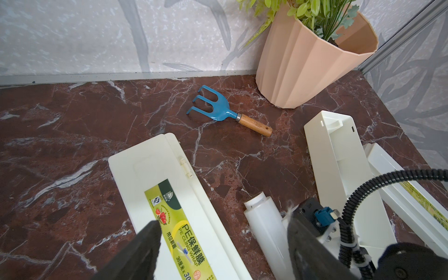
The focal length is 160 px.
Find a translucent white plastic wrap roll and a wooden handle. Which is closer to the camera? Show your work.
Translucent white plastic wrap roll: pixel (262, 213), depth ≈ 24.4 cm
Wooden handle: pixel (248, 121), depth ≈ 35.5 cm
Depths: 24.4 < 35.5
Closer to the camera: translucent white plastic wrap roll
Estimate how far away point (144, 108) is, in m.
0.332
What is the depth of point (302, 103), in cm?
40.2
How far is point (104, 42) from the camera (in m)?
0.312
